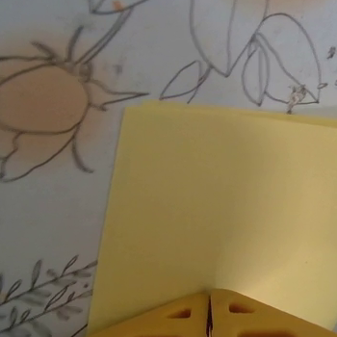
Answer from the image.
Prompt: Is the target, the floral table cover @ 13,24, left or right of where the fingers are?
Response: left

